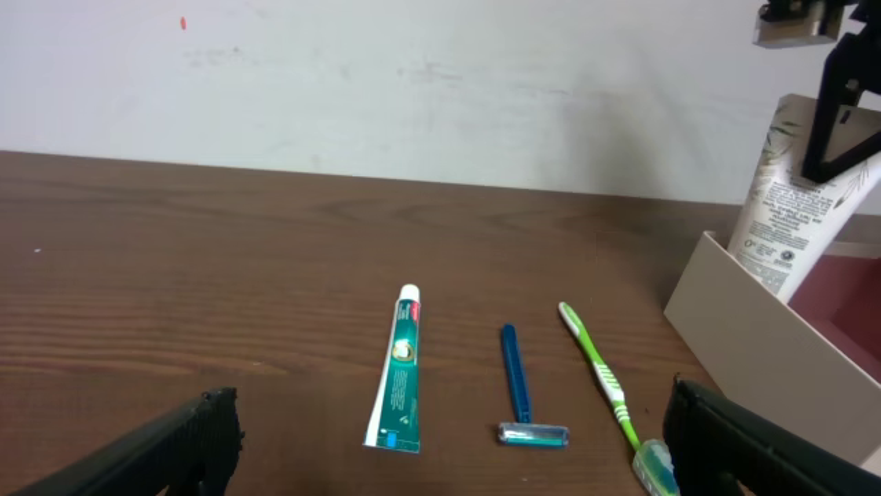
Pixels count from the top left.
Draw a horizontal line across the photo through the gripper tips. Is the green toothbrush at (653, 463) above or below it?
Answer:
Below
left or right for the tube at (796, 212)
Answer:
Right
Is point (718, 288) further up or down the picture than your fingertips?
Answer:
Up
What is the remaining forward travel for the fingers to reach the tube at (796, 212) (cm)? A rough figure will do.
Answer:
22cm
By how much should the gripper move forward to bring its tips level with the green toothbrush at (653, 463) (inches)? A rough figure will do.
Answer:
4in
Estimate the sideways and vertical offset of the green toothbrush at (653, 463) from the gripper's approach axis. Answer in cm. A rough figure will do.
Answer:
Right 13cm / down 16cm
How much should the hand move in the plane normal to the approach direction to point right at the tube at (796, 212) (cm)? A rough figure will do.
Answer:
Right 25cm / down 4cm
